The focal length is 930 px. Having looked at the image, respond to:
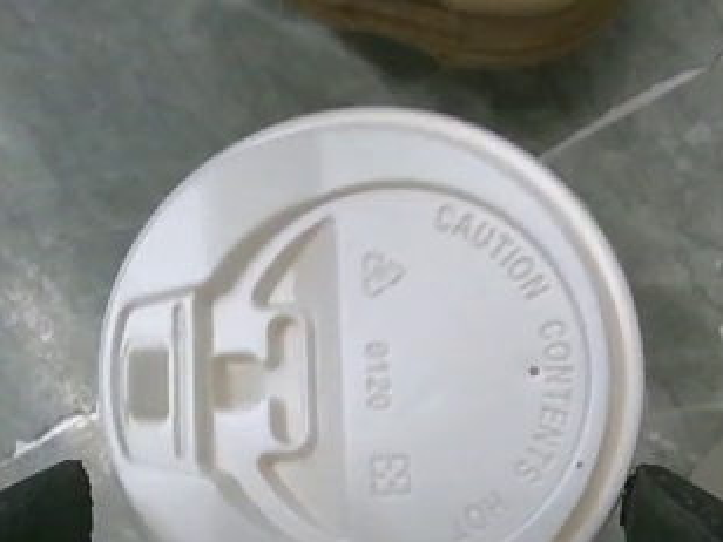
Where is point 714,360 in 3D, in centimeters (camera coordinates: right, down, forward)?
(9.9, 2.5, 25.4)

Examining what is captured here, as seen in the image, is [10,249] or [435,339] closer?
[435,339]

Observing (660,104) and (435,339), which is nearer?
(435,339)

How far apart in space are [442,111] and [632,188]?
0.058 meters

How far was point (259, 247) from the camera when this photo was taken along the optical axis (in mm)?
145

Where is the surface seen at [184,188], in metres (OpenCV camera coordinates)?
(-0.028, -0.013, 0.151)

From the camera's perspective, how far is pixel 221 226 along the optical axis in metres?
0.146

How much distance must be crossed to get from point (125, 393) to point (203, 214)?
31 millimetres

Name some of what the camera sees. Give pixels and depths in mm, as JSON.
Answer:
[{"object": "takeout coffee", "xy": [374, 376], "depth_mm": 144}, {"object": "lid", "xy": [433, 388], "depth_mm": 143}]

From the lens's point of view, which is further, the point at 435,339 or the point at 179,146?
the point at 179,146

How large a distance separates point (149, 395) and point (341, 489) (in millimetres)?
33

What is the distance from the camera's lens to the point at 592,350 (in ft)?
0.467

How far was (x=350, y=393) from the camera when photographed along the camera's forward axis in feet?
0.471

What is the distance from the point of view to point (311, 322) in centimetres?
14.5

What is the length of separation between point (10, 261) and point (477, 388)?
0.177 metres

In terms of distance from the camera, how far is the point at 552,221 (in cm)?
14.8

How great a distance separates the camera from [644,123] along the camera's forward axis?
0.874ft

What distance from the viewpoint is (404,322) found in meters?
0.145
